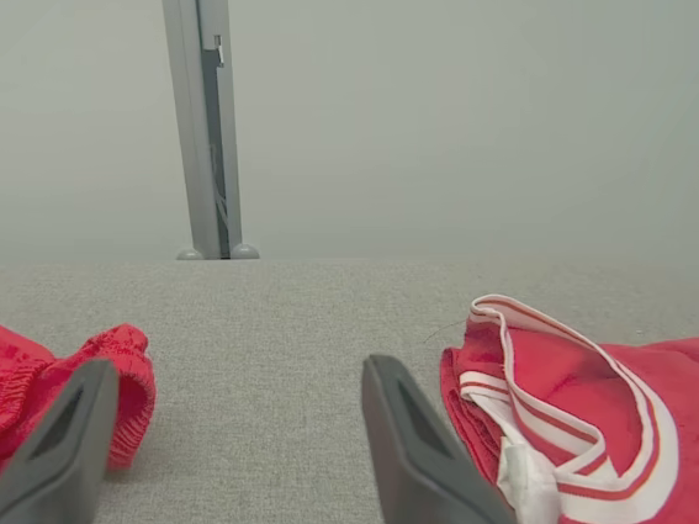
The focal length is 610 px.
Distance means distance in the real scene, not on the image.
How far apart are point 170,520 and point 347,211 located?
0.58 metres

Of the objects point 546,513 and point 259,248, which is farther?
point 259,248

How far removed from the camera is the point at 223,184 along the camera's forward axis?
774mm

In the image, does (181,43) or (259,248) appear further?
(259,248)

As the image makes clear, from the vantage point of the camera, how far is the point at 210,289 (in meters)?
0.45

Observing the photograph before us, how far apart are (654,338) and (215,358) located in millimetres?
280

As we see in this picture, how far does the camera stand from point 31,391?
262mm

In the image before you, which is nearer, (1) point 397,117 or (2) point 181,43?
(2) point 181,43

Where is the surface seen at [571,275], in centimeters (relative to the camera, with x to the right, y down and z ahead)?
(16.5, 1.2, 50.3)

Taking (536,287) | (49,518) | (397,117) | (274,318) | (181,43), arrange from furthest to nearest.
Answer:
(397,117) > (181,43) > (536,287) > (274,318) > (49,518)

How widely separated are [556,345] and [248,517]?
18.5 centimetres

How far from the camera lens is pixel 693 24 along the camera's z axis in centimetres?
73.4

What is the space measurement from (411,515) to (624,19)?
75.4 centimetres

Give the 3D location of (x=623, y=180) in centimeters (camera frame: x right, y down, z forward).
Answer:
(32.0, -9.4, 81.0)

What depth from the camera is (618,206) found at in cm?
82.7

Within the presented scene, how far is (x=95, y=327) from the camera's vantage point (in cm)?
38.6

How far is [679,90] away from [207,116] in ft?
1.74

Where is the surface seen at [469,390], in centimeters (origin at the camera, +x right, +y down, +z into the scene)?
(6.0, 6.6, 32.2)

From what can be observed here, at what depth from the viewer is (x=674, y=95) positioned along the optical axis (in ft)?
2.52

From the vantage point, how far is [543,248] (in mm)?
842

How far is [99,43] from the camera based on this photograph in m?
0.67

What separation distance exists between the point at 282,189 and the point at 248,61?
15.8 centimetres

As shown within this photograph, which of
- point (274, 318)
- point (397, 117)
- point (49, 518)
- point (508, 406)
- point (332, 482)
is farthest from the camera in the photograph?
point (397, 117)
